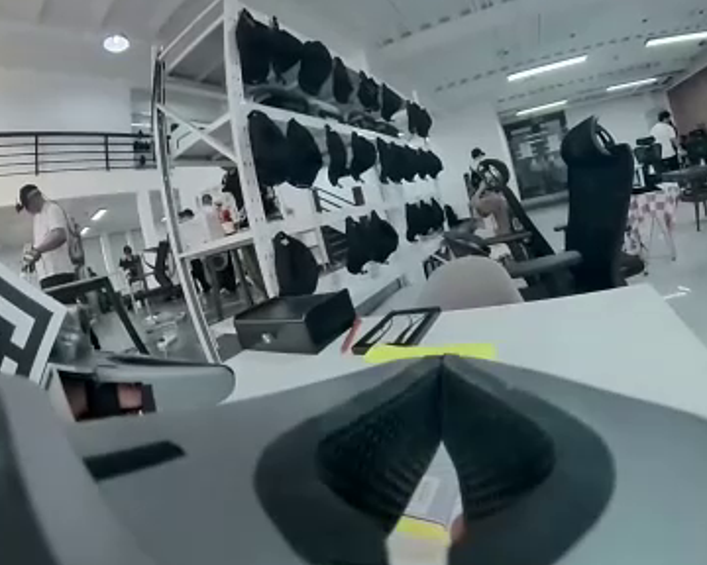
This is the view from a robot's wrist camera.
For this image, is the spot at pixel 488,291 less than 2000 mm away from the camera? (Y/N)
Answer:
Y
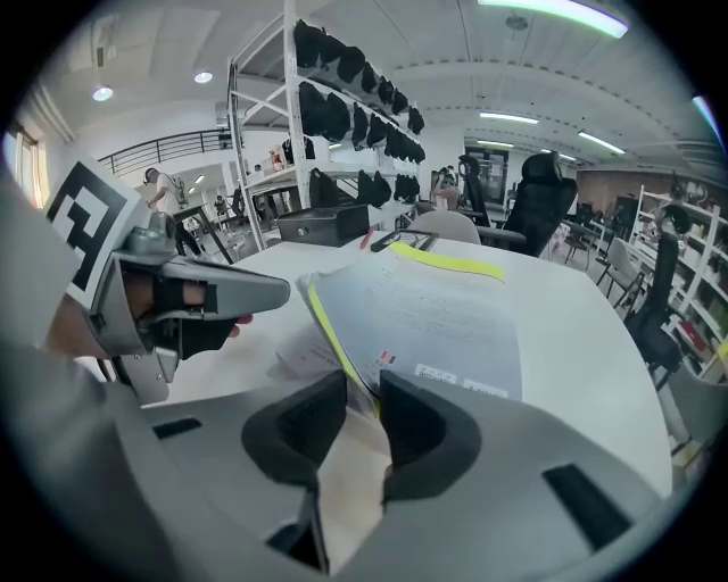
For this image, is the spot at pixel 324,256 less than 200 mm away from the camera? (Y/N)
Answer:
N
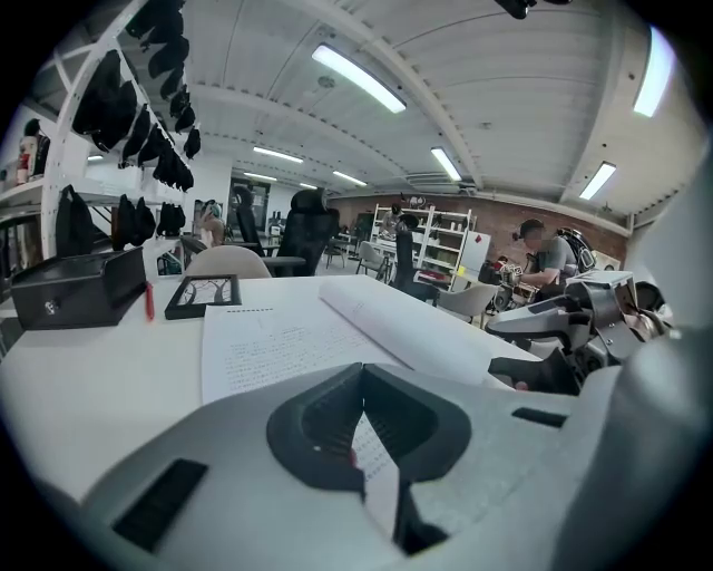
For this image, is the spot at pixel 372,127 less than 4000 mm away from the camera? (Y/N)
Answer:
Y
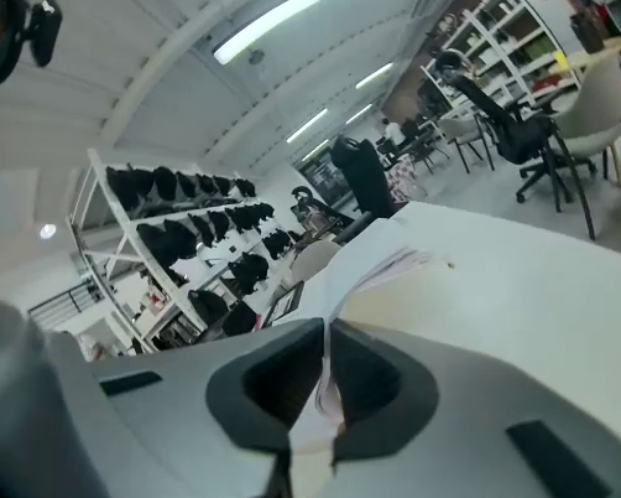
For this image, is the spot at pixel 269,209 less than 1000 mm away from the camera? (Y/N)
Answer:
N
